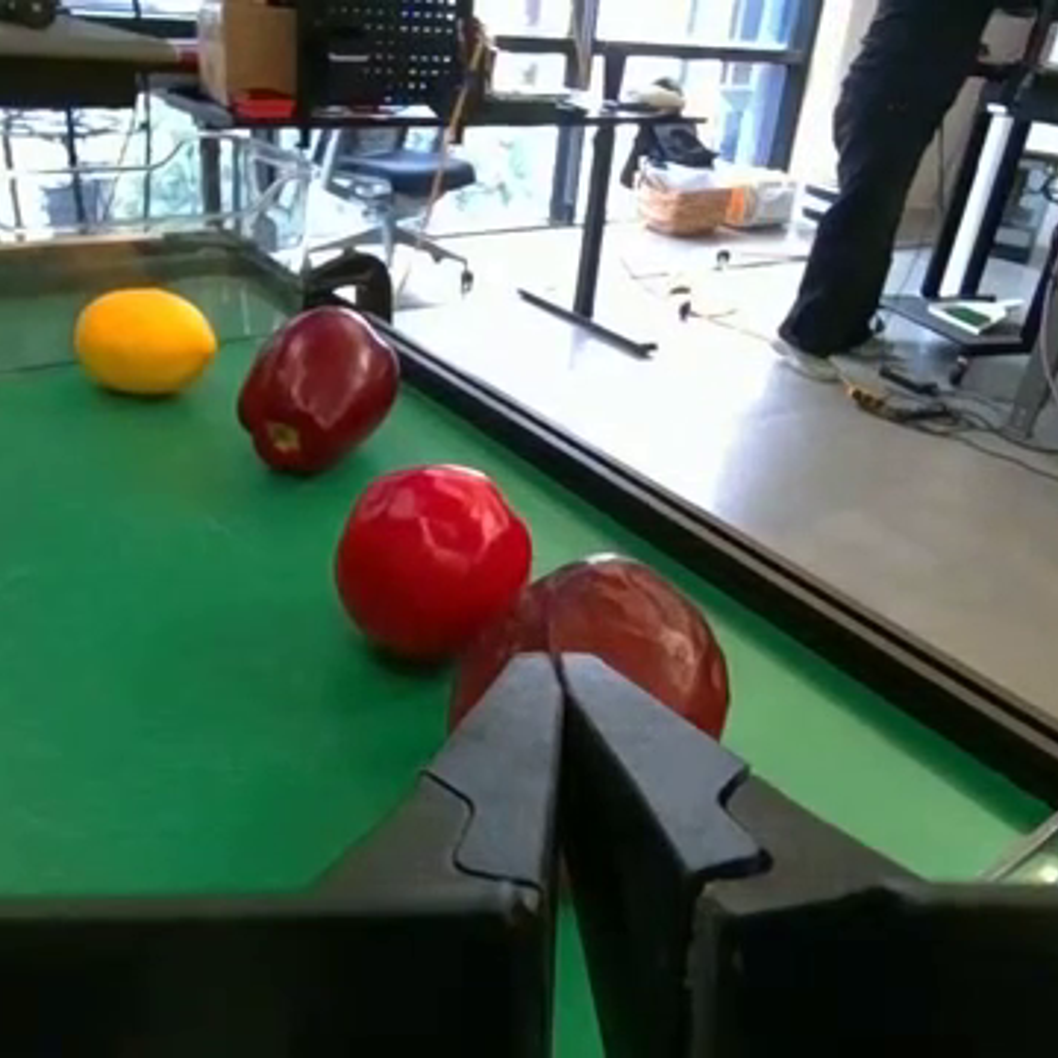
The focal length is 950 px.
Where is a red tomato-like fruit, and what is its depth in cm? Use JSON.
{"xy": [439, 545], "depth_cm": 31.5}
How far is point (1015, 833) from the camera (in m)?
0.293
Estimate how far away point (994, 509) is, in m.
2.506
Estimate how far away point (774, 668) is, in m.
0.361
